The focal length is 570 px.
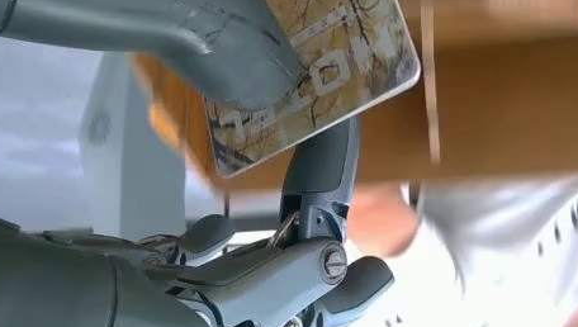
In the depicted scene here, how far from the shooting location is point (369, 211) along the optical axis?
680 millimetres

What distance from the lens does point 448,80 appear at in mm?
237

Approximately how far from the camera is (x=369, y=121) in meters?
0.252

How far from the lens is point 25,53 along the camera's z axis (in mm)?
1659

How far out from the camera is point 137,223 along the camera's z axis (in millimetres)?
1139

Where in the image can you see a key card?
[316,12]
